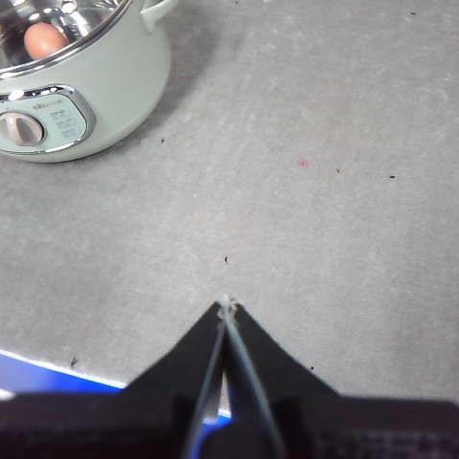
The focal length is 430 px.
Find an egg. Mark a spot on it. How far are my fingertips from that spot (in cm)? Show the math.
Where the fingertips would meet: pixel (229, 311), depth: about 13.4 cm
Egg: pixel (43, 39), depth: about 45.2 cm
Forward = object depth - fingertip depth = 45.2 - 13.4 = 31.8 cm
Right of the fingertips: about -19.5 cm
Down from the fingertips: about -22.3 cm
Straight-line distance = sqrt(forward^2 + right^2 + down^2) = sqrt(31.8^2 + (-19.5)^2 + (-22.3)^2) = 43.5 cm
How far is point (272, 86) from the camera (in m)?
0.50
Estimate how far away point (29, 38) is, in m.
0.46
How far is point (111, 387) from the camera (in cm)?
36.8
